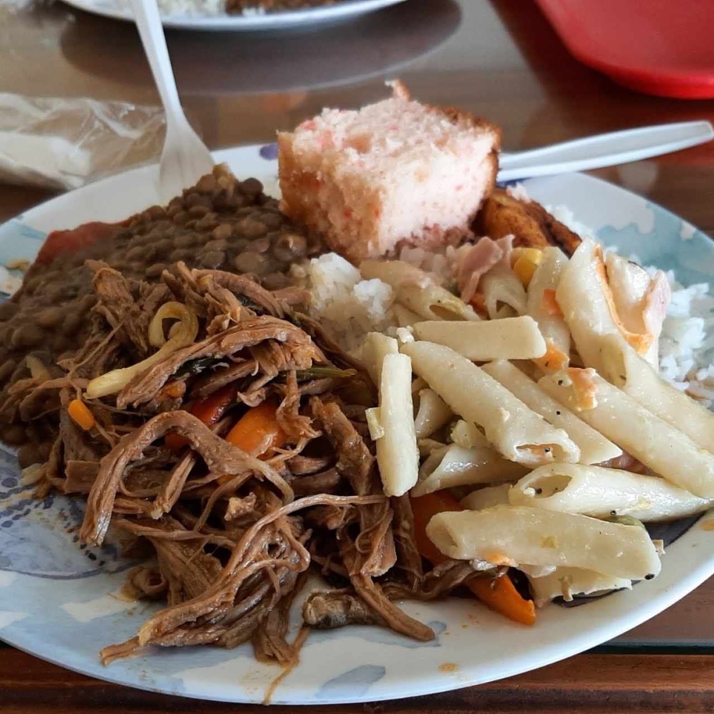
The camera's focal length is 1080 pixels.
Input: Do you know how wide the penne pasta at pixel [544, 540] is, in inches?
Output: Best guess: 0.4 in.
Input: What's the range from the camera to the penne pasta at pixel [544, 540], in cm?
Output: That's 22.6 cm.
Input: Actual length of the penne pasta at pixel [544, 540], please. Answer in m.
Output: Roughly 0.048 m.
